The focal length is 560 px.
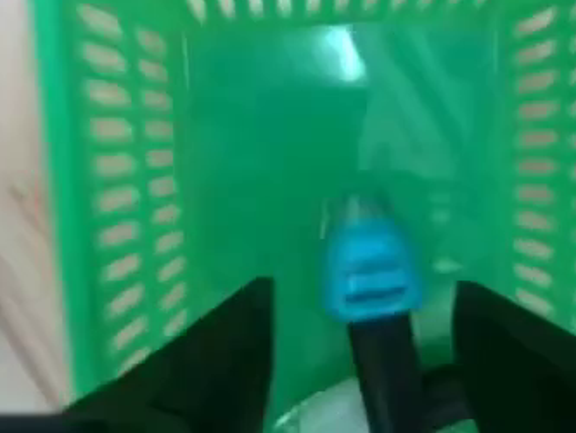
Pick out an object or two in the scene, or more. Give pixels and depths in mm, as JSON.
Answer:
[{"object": "green slotted plastic basket", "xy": [104, 153], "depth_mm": 110}]

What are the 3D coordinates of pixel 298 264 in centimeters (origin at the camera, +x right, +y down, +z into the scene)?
(0.3, 1.3, 15.5)

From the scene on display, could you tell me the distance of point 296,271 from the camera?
15.6 centimetres

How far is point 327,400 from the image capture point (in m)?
0.15

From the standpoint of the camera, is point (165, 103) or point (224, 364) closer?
point (224, 364)

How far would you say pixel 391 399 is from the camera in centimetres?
13.5

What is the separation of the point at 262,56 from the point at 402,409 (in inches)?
3.78

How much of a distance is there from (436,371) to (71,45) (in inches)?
4.63

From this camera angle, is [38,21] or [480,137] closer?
[38,21]

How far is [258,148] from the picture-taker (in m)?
0.15

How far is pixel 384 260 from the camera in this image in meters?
0.13

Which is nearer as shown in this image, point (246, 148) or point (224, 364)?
point (224, 364)

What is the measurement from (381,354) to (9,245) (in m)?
0.10

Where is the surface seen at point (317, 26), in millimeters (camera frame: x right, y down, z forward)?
(8, -50, 146)

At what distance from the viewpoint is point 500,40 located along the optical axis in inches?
5.68

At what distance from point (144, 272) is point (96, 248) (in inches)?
0.85

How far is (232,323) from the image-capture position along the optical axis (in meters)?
0.08

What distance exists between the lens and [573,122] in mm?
121
